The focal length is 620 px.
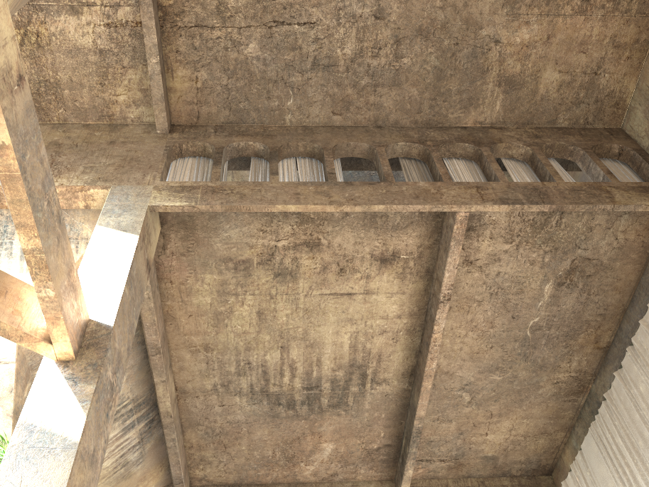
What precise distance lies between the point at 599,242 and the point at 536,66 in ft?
10.3

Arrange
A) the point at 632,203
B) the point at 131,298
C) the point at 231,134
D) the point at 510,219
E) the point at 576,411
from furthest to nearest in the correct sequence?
the point at 576,411, the point at 231,134, the point at 510,219, the point at 632,203, the point at 131,298

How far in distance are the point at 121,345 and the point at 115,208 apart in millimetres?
2437

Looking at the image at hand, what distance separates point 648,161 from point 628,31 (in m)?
2.14

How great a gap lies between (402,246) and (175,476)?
660 centimetres

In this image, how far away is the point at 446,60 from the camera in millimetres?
10808

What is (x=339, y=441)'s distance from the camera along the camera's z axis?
1264 centimetres

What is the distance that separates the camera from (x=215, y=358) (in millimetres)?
11129

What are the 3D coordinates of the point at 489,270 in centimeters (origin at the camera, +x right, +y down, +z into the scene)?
(274, 46, 1047)

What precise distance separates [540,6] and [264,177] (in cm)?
512

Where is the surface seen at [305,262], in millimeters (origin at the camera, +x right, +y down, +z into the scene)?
(-310, 314, 10123)

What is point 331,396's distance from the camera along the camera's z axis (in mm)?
11878

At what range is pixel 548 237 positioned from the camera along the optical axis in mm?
10196

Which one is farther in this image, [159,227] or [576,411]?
[576,411]

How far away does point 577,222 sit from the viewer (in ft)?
33.0

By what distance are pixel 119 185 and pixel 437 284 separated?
202 inches

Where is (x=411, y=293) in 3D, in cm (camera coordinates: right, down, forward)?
(149, 85, 1062)

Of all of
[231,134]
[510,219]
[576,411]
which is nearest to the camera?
[510,219]

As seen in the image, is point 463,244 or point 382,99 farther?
point 382,99

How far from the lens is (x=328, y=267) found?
10.2 metres

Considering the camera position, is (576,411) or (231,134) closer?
(231,134)

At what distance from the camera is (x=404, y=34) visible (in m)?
10.5

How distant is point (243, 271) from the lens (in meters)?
10.1
